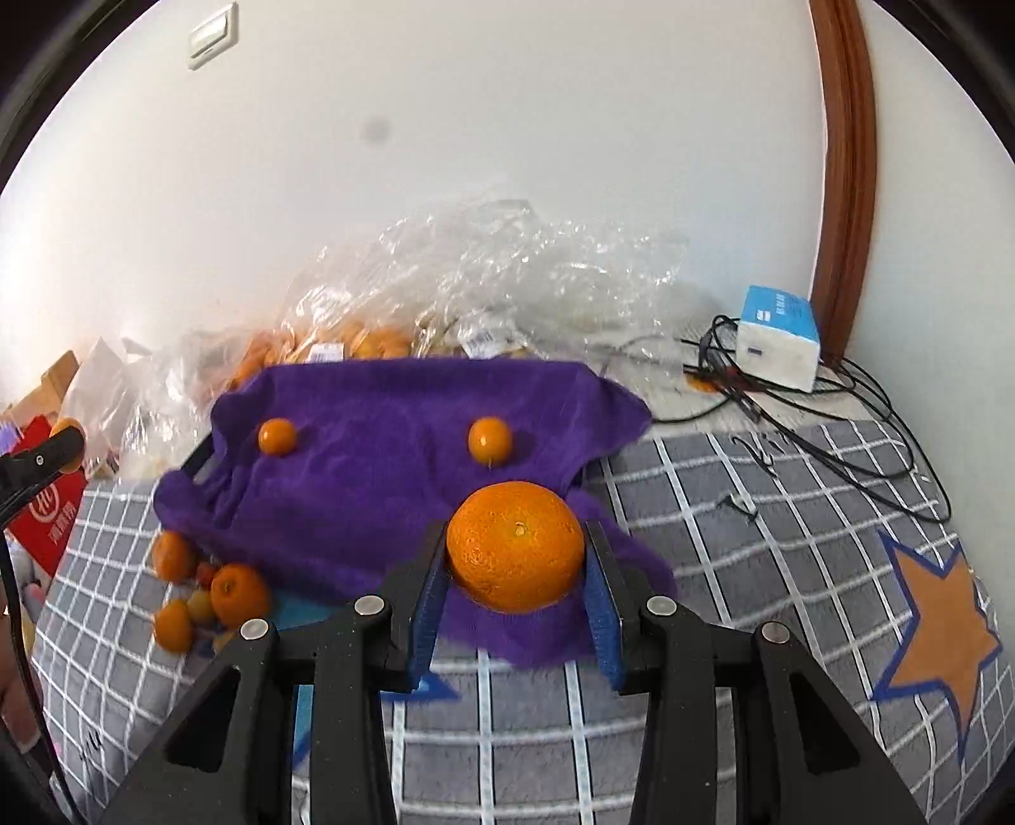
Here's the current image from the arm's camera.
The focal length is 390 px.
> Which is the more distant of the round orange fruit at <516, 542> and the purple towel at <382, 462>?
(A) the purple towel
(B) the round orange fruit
(A) the purple towel
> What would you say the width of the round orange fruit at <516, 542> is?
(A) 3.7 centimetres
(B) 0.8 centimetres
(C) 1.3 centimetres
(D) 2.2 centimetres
(A) 3.7 centimetres
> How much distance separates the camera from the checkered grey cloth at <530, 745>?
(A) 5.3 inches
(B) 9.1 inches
(A) 5.3 inches
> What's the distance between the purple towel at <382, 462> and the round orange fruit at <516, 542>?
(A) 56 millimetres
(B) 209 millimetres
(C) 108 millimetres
(B) 209 millimetres
